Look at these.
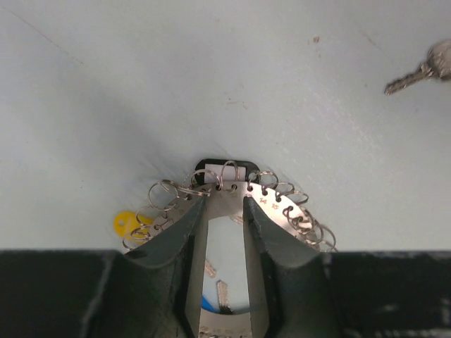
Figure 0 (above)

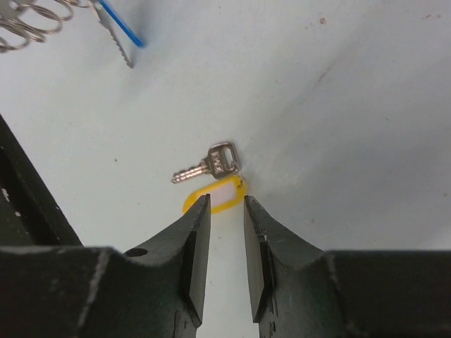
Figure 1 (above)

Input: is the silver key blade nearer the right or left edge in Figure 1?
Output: left
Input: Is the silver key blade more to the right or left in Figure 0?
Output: right
